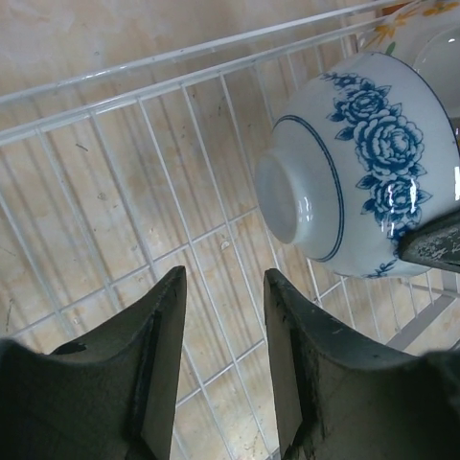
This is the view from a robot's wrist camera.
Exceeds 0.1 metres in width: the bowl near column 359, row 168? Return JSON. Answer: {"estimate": false}
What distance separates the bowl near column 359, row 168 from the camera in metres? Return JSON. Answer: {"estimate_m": 0.150}
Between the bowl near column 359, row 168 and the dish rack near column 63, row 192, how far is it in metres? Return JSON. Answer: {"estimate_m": 0.163}
